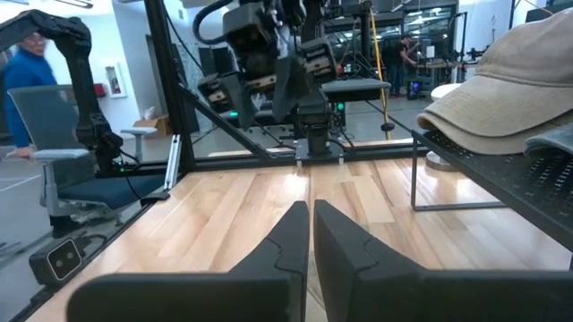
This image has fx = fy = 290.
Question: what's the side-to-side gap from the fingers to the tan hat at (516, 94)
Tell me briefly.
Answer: Approximately 24.9 cm right.

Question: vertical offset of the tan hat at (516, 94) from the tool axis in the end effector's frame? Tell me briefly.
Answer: Looks like 1.6 cm up.

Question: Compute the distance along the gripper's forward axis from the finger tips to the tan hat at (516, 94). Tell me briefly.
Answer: Still 23.3 cm.

